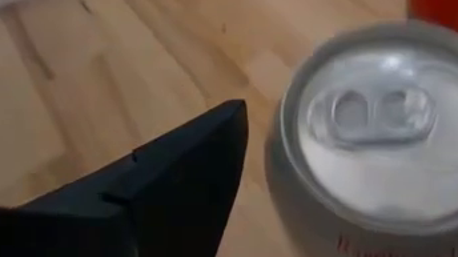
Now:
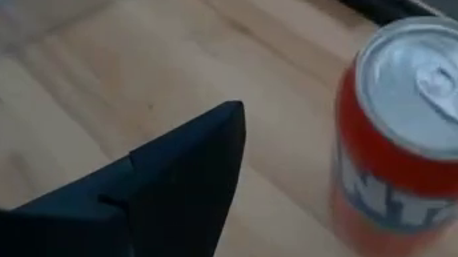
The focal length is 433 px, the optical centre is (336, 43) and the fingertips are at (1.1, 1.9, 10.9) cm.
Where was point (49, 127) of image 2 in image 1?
[131, 37]
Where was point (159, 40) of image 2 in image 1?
out of view
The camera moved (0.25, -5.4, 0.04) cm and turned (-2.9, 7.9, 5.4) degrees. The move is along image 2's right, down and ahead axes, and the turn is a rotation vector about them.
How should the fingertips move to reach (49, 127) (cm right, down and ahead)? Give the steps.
Same point in image 1: (131, 37)
Lens distortion: small
Without the rotation = (131, 37) rotated by (2.9, -7.9, -5.4) degrees = (51, 38)
Disparity in y = 38 - 127 = -89 px
Pixels from centre = 38 - 43 = -5 px
Depth = (focal length · move down - pixels from centre · move ahead) / disparity = (433 · (-5.4) - (-5) · 0.04) / (-89) = (-2338.2 - (-0.2)) / (-89) = -2338 / (-89) = 26.3 cm
Right of the camera ≈ -17.6 cm
Down from the camera ≈ 5.2 cm
From the fingertips = (right, down, depth) - fingertips = (-17.6, 5.2, 26.3) - (1.1, 1.9, 10.9) = (-18.7, 3.3, 15.4) cm
Between the fingers? no
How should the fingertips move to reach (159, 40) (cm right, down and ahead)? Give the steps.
Same point in image 1: out of view, so can't triangulate
Depth by eye ≈ 30.1 cm
Right of the camera = (x - centre x) · depth / focal length = (159 - 336) · 30.1 / 433 = -12.3 cm
Down from the camera = (y - centre y) · depth / focal length = (40 - 43) · 30.1 / 433 = -0.2 cm
From the fingertips = (right, down, depth) - fingertips = (-12.3, -0.2, 30.1) - (1.1, 1.9, 10.9) = (-13.4, -2.1, 19.2) cm
Between the fingers? no
